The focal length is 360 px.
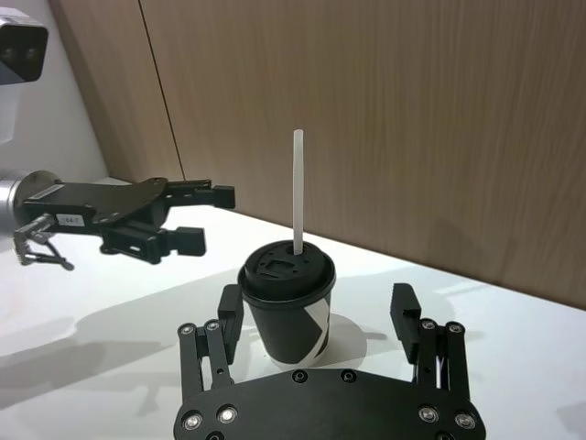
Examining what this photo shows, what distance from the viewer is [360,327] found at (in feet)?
1.29

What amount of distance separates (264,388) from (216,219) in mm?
582

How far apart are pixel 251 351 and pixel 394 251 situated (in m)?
0.24

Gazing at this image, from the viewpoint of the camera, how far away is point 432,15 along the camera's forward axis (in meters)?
0.34

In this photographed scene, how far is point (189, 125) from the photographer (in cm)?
66.9

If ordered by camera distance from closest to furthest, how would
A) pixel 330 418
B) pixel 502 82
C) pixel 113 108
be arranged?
pixel 330 418, pixel 502 82, pixel 113 108

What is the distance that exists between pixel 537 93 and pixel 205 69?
0.46 meters

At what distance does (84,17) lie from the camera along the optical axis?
731 millimetres

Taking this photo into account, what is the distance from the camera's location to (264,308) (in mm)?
304

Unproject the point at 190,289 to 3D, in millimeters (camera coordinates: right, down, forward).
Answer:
(-141, 96, 496)

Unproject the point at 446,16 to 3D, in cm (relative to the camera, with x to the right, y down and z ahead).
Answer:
(14.4, -19.2, 33.8)

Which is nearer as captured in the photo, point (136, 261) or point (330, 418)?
point (330, 418)

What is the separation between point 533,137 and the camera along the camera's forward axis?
337 mm

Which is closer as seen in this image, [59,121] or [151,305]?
[151,305]

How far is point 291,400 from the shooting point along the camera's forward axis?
10.9cm

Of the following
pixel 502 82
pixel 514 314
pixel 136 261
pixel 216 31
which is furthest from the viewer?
pixel 136 261

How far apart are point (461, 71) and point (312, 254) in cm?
23.1

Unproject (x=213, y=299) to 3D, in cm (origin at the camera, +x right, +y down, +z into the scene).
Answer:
(-10.4, 10.4, 47.1)

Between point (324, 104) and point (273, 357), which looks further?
point (324, 104)

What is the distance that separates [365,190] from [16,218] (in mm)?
378

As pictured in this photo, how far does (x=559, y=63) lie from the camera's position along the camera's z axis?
0.991 feet

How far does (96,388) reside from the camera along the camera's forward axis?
1.193 ft

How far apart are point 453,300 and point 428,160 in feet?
0.53
